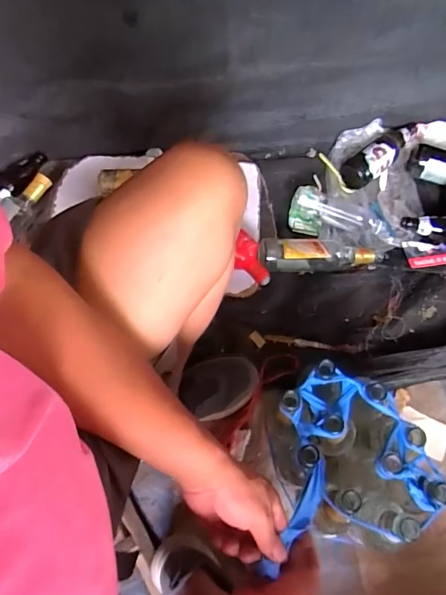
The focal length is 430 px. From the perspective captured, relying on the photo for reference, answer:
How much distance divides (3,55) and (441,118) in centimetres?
94.3

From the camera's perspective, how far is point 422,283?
2.991ft

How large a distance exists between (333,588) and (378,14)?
982mm

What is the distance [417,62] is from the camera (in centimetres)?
86.4

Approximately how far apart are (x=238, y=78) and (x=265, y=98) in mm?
87

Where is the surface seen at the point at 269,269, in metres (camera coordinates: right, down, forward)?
(0.096, -0.058, 0.883)

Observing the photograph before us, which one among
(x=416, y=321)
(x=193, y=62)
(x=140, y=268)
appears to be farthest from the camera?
(x=416, y=321)

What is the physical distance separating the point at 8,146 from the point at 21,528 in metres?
0.924

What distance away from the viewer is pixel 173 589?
57.7 cm

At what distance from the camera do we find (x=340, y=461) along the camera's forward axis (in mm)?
647

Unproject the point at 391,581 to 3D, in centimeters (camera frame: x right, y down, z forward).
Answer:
(27.4, 45.9, 69.5)

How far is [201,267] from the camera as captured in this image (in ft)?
1.394

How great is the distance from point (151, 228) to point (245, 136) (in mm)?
710

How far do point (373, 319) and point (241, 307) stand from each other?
273 millimetres

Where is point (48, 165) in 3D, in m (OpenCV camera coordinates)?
(-0.412, -0.310, 1.010)

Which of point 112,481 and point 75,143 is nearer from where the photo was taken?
point 112,481

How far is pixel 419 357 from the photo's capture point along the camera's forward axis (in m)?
0.812

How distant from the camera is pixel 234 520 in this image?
1.443 ft

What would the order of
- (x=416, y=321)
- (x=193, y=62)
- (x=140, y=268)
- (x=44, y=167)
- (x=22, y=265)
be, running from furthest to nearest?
(x=44, y=167) → (x=416, y=321) → (x=193, y=62) → (x=140, y=268) → (x=22, y=265)

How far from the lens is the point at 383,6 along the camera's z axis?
76.0cm

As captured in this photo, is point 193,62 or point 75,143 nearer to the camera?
point 193,62

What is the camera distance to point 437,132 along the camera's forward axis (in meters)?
1.026
